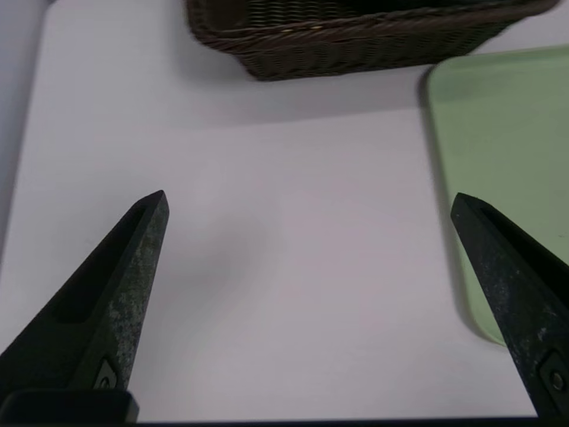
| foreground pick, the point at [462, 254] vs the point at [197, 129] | The point at [462, 254] |
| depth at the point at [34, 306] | 35.6 cm |
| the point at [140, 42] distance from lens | 44.3 cm |
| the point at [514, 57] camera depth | 37.1 cm |
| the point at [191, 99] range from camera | 40.8 cm |
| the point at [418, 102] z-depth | 37.5 cm |
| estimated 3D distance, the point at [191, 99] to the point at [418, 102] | 23.4 cm |
